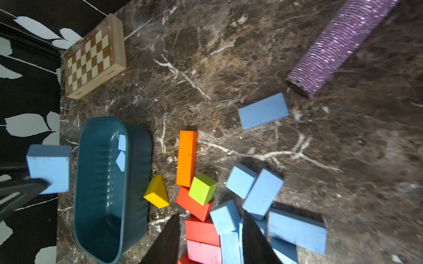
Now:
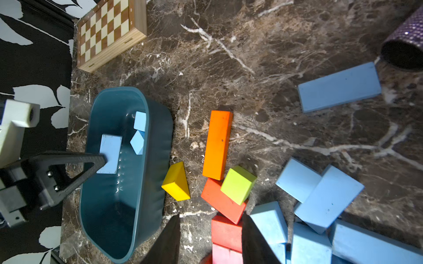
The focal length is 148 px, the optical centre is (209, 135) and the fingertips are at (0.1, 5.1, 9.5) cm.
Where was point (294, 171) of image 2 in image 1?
[237, 175]
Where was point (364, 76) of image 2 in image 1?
[278, 102]
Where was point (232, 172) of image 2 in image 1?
[196, 180]
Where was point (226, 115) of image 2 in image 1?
[191, 134]
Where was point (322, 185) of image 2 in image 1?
[257, 184]
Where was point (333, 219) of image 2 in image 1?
[267, 208]
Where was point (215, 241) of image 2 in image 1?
[189, 237]
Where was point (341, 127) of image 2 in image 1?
[270, 138]
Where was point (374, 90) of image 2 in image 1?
[284, 112]
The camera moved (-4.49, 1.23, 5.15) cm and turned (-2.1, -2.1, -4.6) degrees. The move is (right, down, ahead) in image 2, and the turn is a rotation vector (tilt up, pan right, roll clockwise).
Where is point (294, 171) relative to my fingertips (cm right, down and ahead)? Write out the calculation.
Same point in image 1: (237, 175)
Lens distortion: small
With the camera's turn undone = (237, 175) rotated by (2.1, 2.1, 4.6) degrees = (239, 172)
Disparity in x = 239 - 294 = -55 px
Pixels from centre = 239 - 209 = 30 px
Depth = (focal length × move right - pixels from centre × move ahead) / disparity = (148 × (-4.49) - 30 × 5.15) / (-55) = (-664.52 - 154.5) / (-55) = -819.02 / (-55) = 14.9 cm
Right of the camera ≈ 8.6 cm
Down from the camera ≈ 3.4 cm
From the fingertips = (right, down, depth) - fingertips = (8.6, 3.4, 14.9) - (0.1, 5.1, 9.5) = (8.5, -1.7, 5.4) cm
Would closing now pinch that exact spot? no
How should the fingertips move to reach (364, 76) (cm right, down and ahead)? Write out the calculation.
Same point in image 1: (278, 102)
Lens distortion: small
With the camera's turn undone = (278, 102) rotated by (2.1, 2.1, 4.6) degrees = (288, 102)
Disparity in x = 288 - 364 = -76 px
Pixels from centre = 288 - 209 = 79 px
Depth = (focal length × move right - pixels from centre × move ahead) / disparity = (148 × (-4.49) - 79 × 5.15) / (-76) = (-664.52 - 406.85) / (-76) = -1071.37 / (-76) = 14.1 cm
Right of the camera ≈ 14.8 cm
Down from the camera ≈ -5.3 cm
From the fingertips = (right, down, depth) - fingertips = (14.8, -5.3, 14.1) - (0.1, 5.1, 9.5) = (14.7, -10.4, 4.6) cm
Would closing now pinch that exact spot? no
